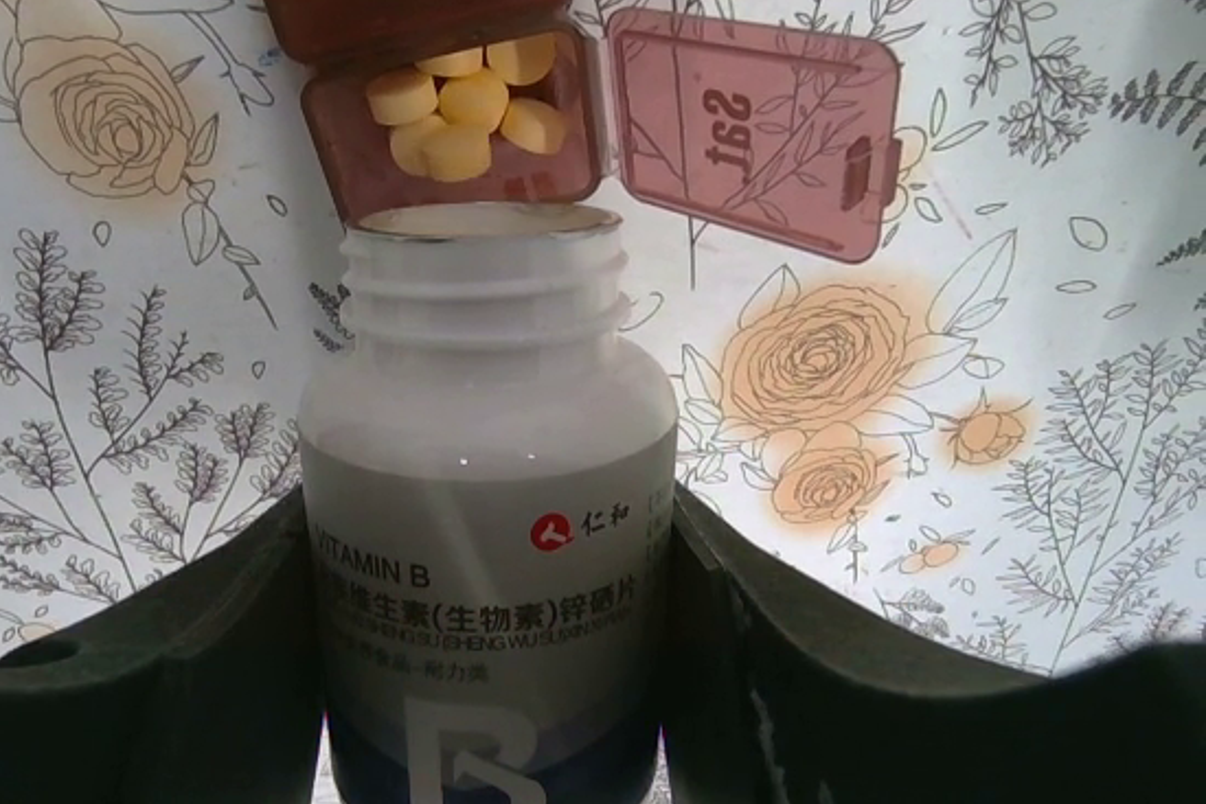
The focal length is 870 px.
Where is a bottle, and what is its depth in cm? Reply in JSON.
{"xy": [487, 441], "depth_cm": 9.3}
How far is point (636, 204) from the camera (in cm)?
15.3
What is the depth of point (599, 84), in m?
0.12
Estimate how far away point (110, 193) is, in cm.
14.0
